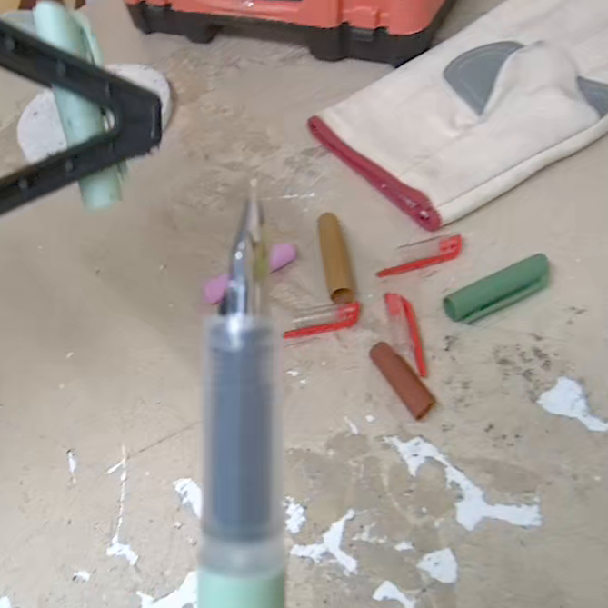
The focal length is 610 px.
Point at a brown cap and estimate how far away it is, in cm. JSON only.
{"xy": [416, 396], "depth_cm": 28.7}
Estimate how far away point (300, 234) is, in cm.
37.4
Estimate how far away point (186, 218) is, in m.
0.399
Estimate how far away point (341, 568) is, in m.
0.258
